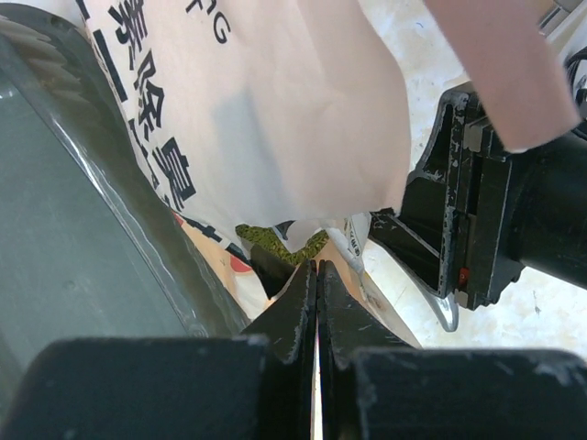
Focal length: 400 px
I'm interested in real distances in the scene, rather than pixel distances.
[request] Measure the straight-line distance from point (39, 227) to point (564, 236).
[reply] Roughly 36.1cm in a straight line.
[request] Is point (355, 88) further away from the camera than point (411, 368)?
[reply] yep
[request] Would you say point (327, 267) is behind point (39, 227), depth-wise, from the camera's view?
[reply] nope
